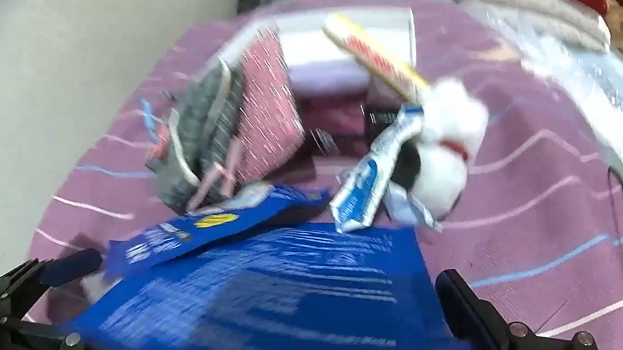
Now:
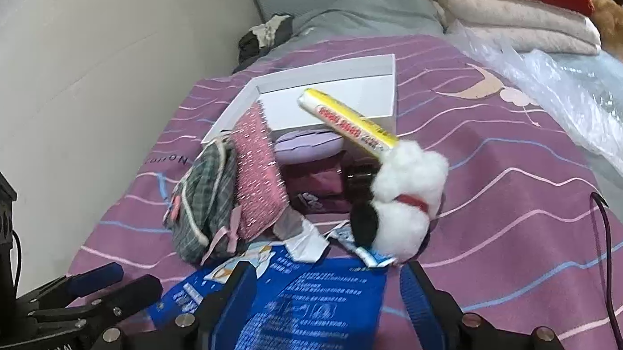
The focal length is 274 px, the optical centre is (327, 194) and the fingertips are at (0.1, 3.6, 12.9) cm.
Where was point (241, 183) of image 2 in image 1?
[245, 113]
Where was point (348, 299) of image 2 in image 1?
[375, 252]
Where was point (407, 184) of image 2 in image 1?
[452, 128]
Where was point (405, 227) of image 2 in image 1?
[447, 178]
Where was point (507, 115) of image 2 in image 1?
[531, 82]
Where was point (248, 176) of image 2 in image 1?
[255, 105]
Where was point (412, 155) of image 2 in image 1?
[458, 96]
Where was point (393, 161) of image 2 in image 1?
[437, 101]
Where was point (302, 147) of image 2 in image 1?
[323, 79]
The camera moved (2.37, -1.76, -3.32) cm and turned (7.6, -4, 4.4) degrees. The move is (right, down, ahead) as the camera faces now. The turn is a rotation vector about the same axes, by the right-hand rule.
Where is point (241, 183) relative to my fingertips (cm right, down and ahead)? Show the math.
Match in image 1: (245, 113)
Lens distortion: too large to triangulate
Estimated depth ≈ 20.6 cm
Right of the camera ≈ -6.7 cm
Down from the camera ≈ -0.8 cm
From the fingertips = (right, down, depth) - fingertips = (-6.7, -0.8, 20.6) - (0.1, 3.6, 12.9) = (-6.8, -4.4, 7.7) cm
Between the fingers? no
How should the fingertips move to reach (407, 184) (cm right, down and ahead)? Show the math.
Match in image 1: (452, 128)
Lens distortion: too large to triangulate
Estimated depth ≈ 16.0 cm
Right of the camera = (x - centre x) · depth / focal length = (407 - 327) · 16.0 / 274 = 4.7 cm
Down from the camera = (y - centre y) · depth / focal length = (184 - 194) · 16.0 / 274 = -0.6 cm
From the fingertips = (right, down, depth) - fingertips = (4.7, -0.6, 16.0) - (0.1, 3.6, 12.9) = (4.6, -4.2, 3.1) cm
Between the fingers? no
